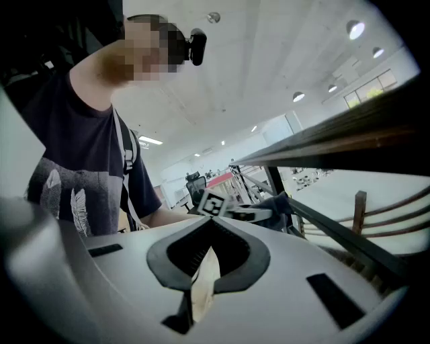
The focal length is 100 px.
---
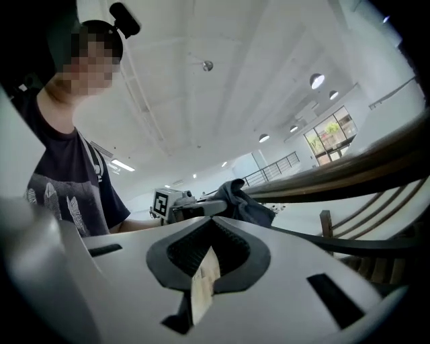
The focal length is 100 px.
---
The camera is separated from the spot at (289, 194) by 21.6 centimetres.
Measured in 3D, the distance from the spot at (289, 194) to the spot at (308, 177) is 6.8 centimetres.
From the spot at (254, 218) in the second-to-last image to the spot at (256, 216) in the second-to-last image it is 0.6 centimetres.
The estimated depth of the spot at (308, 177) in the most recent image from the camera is 16.4 centimetres.
